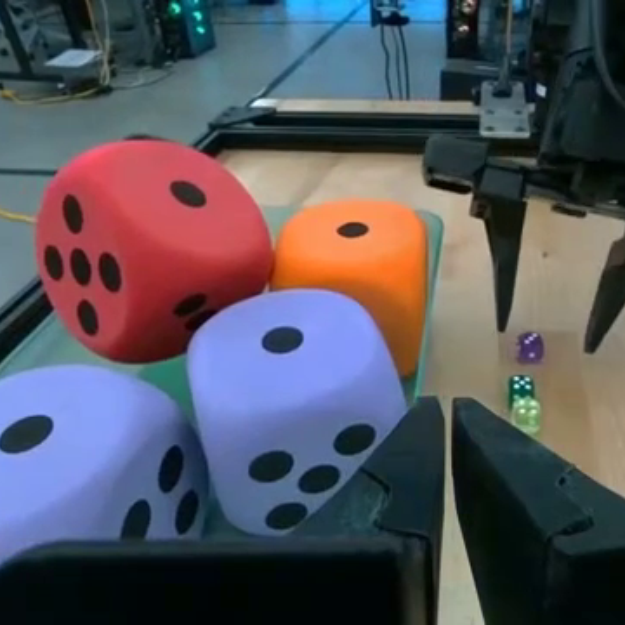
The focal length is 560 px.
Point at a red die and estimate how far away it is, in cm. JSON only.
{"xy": [150, 242], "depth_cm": 22.9}
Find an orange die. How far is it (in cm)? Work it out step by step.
Location: (353, 261)
Endpoints: (271, 287), (426, 287)
Size in pixels = 426 - 271 = 155 px
Physical size ~ 7.8 cm
Depth = focal length * physical size / size in pixels = 560 * 7.8 / 155 = 28.2 cm
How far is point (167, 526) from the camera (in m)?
0.213
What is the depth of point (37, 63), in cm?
363.8
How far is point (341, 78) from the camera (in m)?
3.389
